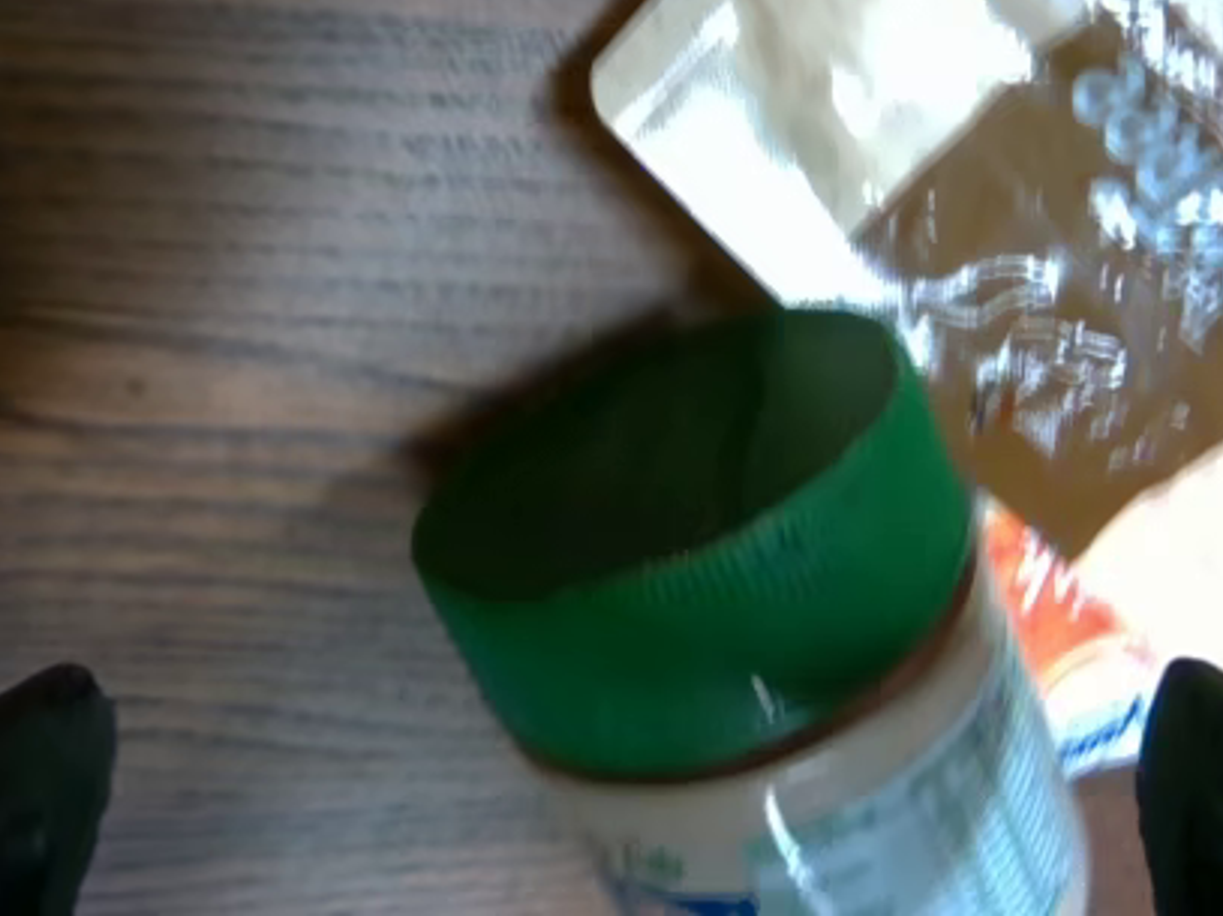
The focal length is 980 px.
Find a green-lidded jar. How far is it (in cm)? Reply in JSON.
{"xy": [695, 560], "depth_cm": 9.2}
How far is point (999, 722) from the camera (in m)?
0.11
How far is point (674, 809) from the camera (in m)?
0.10
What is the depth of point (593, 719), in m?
0.10
